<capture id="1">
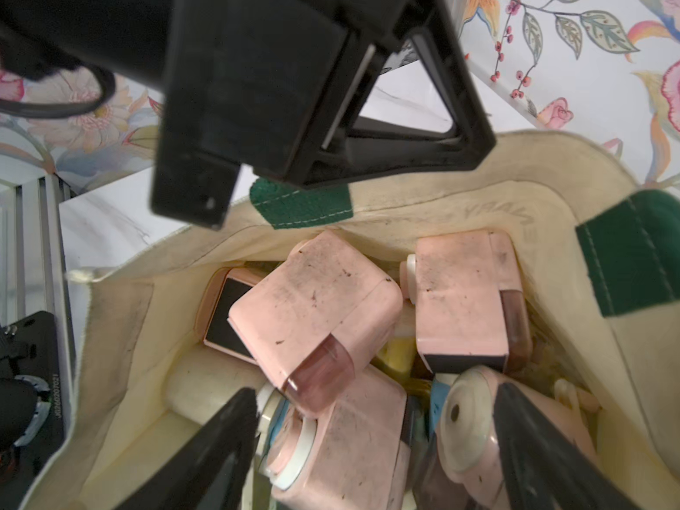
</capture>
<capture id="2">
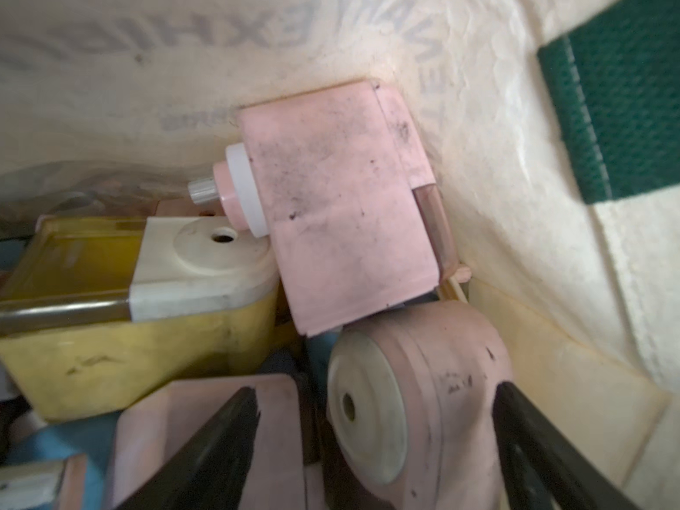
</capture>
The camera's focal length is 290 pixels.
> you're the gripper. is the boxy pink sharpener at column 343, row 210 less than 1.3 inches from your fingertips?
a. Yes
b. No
b.
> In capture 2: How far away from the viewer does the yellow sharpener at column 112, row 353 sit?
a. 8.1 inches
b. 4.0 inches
b.
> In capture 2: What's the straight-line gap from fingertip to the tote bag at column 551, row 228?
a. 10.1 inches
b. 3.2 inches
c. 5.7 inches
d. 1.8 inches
b.
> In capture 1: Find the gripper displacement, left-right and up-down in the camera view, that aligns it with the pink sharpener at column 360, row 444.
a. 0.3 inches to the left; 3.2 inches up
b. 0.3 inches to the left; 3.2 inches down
b.
